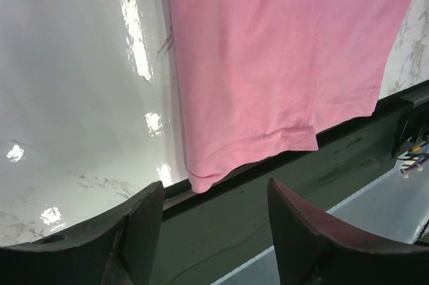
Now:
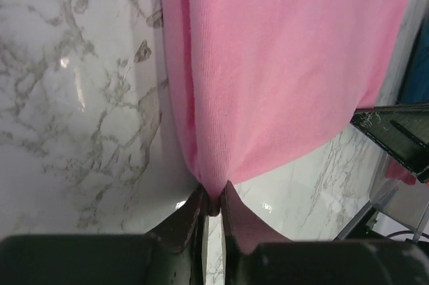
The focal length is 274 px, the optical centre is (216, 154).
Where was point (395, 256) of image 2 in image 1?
on the gripper
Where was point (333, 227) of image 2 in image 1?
[404, 63]
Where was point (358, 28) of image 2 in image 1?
out of view
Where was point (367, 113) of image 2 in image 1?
out of view
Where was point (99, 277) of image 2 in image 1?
on the gripper
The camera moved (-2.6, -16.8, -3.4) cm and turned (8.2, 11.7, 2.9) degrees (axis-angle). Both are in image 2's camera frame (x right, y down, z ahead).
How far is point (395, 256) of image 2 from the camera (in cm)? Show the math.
Same point in image 1: it moves with the camera, so can't triangulate
Depth ≈ 3.2 cm
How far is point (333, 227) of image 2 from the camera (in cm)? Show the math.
Same point in image 1: (404, 63)
Lens distortion: small
Without the rotation = (404, 63) rotated by (-8.2, -11.7, -2.9) degrees = (323, 105)
Parallax in y = 105 - 227 = -122 px
Pixels from centre = 105 - 154 = -49 px
Depth = (focal length × move down - pixels from centre × move ahead) / parallax = (274 × (-16.8) - (-49) × (-3.4)) / (-122) = (-4603.2 - 166.6) / (-122) = -4769.8 / (-122) = 39.1 cm
